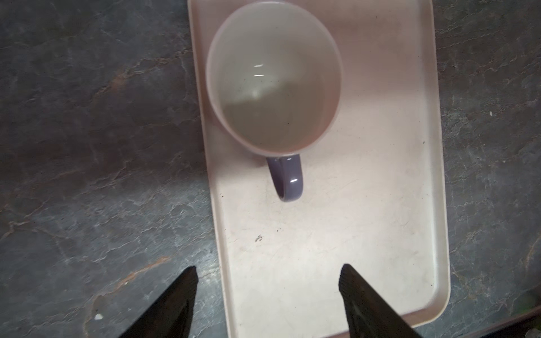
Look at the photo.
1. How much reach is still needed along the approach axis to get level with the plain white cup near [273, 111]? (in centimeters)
Approximately 13.7 cm
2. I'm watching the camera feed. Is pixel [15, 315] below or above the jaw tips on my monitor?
Below
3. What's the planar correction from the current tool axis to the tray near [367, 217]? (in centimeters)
Right by 11.7 cm and down by 6.3 cm
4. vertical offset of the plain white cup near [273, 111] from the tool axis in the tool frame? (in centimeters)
Up by 4.8 cm
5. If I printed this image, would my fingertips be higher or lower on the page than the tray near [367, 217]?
Lower
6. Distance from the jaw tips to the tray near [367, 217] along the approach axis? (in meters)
Approximately 0.114 m
